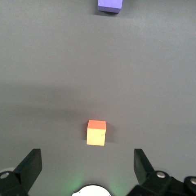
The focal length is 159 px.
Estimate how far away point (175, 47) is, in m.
0.479
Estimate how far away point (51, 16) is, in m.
0.469
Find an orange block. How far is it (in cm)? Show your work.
Pixel: (96, 133)
Opposite edges: (95, 145), (97, 120)
Size in the image = √((97 − 95)² + (145 − 120)²) = 25 px
Actual size ≈ 8.3 cm
Distance = focal length × actual size ÷ size in the image = 159 × 8.3 ÷ 25 = 52.8 cm
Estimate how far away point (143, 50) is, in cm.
48.7
